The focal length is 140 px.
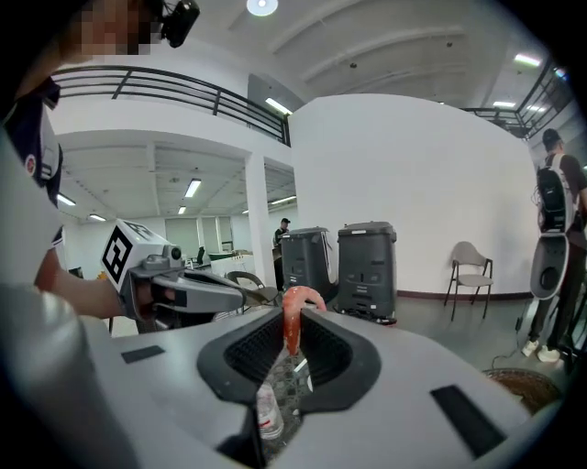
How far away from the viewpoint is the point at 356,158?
1.751 meters

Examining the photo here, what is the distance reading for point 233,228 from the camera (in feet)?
17.959

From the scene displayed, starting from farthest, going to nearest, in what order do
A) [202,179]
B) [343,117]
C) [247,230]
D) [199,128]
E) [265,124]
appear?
[247,230], [202,179], [265,124], [343,117], [199,128]

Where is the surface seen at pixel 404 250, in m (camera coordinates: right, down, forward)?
(1.434, 0.144, 1.532)

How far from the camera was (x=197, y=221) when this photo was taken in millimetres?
4872

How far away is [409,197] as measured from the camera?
141.2cm

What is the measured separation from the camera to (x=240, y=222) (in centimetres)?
564.0

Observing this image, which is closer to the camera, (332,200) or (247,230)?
(332,200)

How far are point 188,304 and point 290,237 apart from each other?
1601 mm

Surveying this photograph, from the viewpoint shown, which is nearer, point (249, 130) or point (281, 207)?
point (249, 130)

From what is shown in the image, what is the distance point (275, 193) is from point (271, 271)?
120.89 inches

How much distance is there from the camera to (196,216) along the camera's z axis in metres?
4.856

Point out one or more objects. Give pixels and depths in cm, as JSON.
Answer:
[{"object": "pink shrimp", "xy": [292, 321], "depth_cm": 9.9}]

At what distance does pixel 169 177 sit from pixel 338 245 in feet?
10.859

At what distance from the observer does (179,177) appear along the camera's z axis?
223.7 centimetres

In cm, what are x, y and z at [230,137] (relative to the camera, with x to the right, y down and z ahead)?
(-85.4, -138.2, 154.5)

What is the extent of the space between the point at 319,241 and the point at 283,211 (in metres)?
3.543

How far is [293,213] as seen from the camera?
15.548 feet
